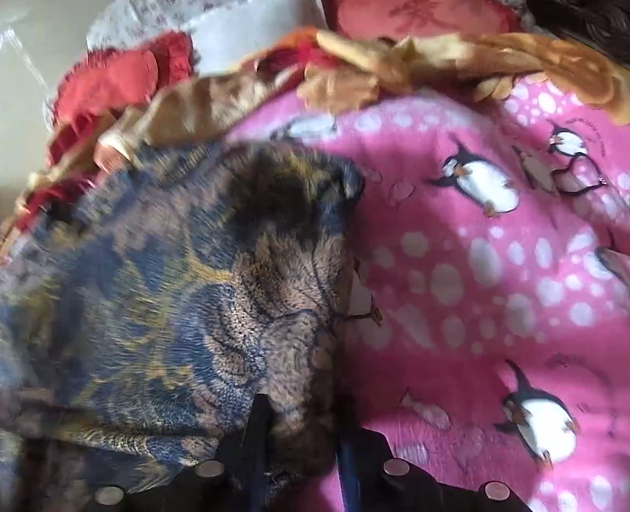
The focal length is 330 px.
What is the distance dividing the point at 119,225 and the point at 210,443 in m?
0.147

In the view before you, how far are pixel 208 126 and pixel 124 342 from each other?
0.208 meters

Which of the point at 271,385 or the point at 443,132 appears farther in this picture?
the point at 443,132

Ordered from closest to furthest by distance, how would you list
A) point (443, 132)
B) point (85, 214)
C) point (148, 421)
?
point (148, 421)
point (443, 132)
point (85, 214)

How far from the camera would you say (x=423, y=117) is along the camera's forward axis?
20.2cm

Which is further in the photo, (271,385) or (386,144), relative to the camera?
(386,144)

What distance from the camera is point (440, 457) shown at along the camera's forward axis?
0.110 meters

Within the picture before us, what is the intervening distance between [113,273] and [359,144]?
16.9 centimetres

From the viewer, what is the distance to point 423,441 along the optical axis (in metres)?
0.114

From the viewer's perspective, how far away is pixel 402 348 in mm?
137

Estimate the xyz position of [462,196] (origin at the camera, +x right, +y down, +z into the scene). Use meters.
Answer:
(0.080, -0.035, 0.168)

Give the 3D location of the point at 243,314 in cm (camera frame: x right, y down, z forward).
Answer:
(-2.9, 2.3, 12.8)

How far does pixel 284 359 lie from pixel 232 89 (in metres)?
0.280

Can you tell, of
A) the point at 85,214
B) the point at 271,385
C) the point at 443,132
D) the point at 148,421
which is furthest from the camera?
the point at 85,214

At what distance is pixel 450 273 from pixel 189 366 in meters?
0.131

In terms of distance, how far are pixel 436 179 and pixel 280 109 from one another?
0.163m

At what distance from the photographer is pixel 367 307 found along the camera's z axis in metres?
0.144

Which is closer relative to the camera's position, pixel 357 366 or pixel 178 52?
pixel 357 366

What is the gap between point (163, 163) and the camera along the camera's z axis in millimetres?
240

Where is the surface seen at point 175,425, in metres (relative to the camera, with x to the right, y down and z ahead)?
(-0.064, 0.075, 0.127)

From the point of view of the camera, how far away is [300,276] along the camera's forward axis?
0.129m

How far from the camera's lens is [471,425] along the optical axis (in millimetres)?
118

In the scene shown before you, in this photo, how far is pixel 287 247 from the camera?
0.446 ft
